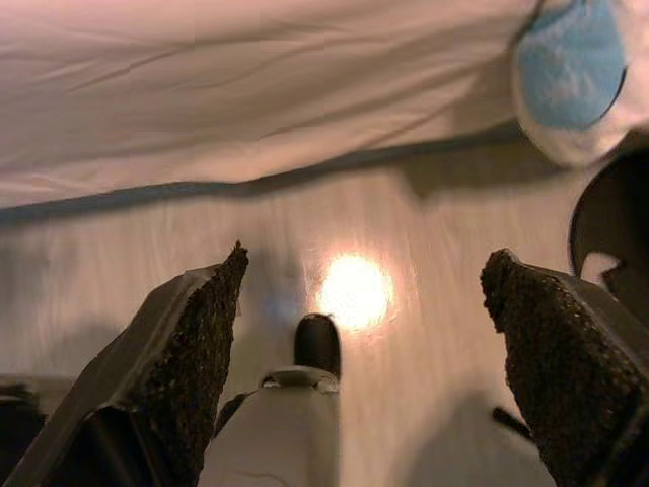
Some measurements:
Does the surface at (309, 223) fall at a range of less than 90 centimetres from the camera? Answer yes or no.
yes
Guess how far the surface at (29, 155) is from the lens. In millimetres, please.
approx. 390 millimetres
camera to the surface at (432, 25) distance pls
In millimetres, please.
approx. 301 millimetres
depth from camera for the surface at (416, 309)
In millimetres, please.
approx. 640 millimetres
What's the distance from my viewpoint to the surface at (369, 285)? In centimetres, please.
approx. 64.4 centimetres
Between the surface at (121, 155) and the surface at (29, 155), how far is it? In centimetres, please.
approx. 7.9 centimetres
